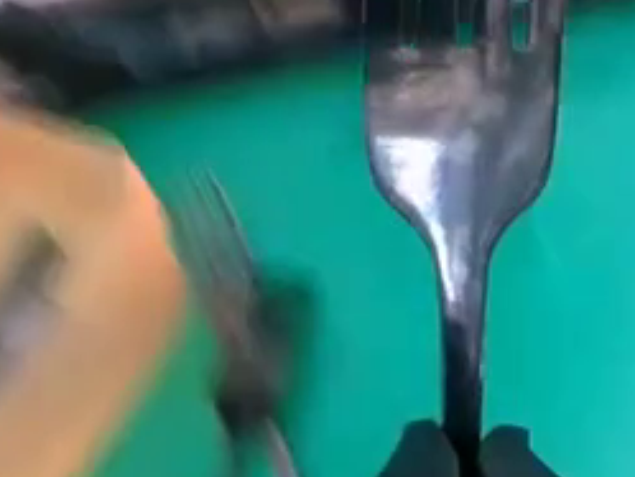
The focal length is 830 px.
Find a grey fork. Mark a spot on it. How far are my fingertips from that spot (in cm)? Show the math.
Where the fingertips would meet: pixel (456, 464), depth ≈ 10.9 cm
Grey fork: pixel (457, 93), depth ≈ 10.4 cm
Forward = object depth - fingertip depth = 10.4 - 10.9 = -0.5 cm
Right of the fingertips ≈ 0.0 cm
Down from the fingertips ≈ -4.7 cm
Straight-line distance = √(forward² + right² + down²) = √((-0.5)² + 0.0² + (-4.7)²) = 4.7 cm
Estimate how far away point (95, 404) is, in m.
0.28
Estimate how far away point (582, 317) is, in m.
0.29
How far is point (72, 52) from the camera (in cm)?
33.6
